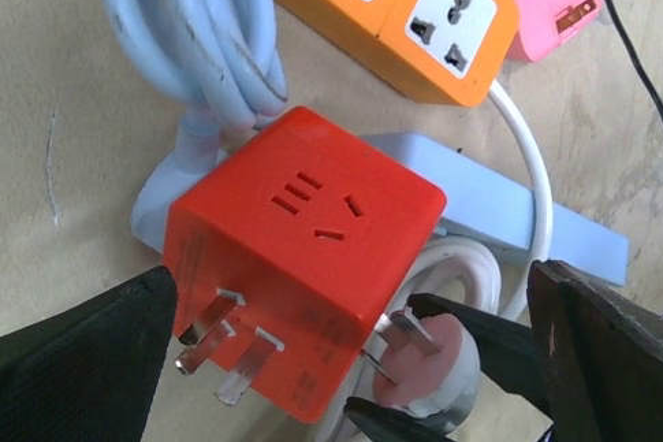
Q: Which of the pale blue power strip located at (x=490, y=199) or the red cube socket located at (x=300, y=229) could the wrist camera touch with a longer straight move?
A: The pale blue power strip.
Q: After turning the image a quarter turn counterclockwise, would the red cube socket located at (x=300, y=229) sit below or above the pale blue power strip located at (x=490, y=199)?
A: Below.
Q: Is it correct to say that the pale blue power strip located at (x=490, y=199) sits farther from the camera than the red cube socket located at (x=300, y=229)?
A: Yes.
